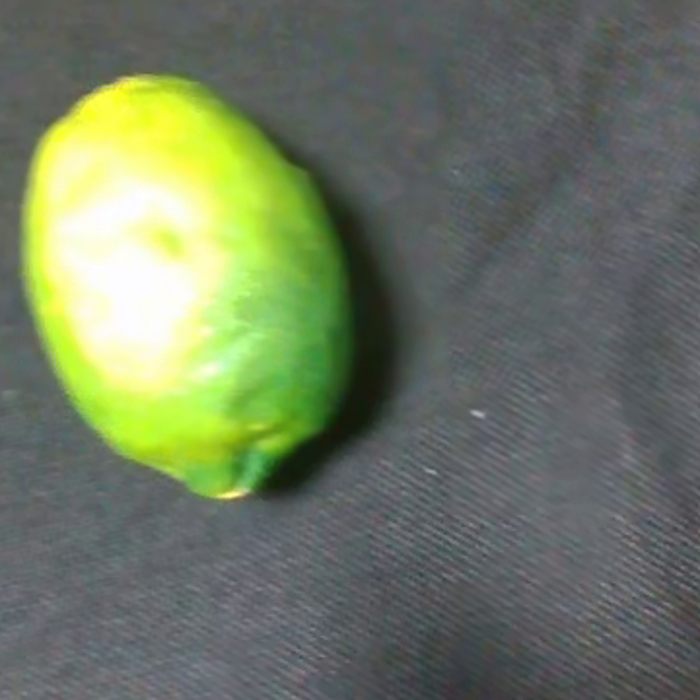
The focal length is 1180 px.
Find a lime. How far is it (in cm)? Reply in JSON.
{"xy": [183, 271], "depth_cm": 21.5}
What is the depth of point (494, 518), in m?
0.267
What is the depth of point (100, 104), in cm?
23.3
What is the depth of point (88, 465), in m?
0.270
